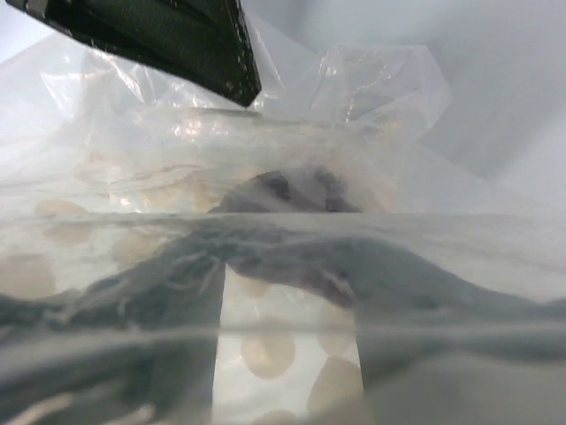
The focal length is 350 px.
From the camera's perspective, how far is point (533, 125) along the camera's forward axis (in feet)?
0.557

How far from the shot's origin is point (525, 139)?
0.171 meters

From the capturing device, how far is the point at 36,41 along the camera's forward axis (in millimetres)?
232

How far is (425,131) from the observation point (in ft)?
0.605

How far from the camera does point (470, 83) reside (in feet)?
0.579

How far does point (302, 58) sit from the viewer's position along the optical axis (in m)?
0.196

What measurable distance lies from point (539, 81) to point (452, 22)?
5.5 cm

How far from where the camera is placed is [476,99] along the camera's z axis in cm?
17.6

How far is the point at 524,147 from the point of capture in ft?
0.563

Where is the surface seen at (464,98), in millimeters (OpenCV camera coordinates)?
(104, -58, 177)

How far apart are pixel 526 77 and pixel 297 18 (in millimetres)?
131

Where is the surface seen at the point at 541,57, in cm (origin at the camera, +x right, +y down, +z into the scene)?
(13.9, -7.5, 16.7)

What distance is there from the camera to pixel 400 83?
0.605 feet

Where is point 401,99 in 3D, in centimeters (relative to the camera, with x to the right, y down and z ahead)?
(7.1, -5.9, 18.5)

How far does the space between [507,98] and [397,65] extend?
6.1 cm
